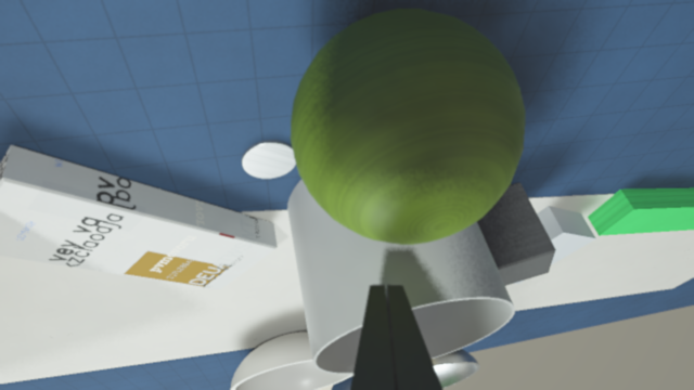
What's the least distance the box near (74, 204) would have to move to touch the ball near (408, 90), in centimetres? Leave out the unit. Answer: 6.5
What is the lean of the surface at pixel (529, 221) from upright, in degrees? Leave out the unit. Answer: 0
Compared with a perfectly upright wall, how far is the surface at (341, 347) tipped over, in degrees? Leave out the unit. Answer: 0
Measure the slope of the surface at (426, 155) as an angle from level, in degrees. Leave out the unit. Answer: 36
